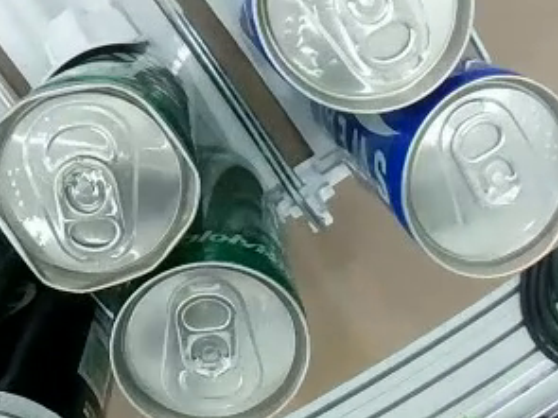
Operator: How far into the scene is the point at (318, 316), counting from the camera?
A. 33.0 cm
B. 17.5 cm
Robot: A.
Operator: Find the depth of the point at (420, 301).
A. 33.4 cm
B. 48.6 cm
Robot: A.
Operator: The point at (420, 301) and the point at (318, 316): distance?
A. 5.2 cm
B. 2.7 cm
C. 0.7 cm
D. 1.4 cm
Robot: A.
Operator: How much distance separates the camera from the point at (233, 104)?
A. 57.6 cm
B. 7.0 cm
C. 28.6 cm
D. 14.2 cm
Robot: C.
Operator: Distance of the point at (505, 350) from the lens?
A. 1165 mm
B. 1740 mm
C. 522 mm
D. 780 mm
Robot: C.
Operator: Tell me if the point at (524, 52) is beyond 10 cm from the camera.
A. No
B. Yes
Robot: B.
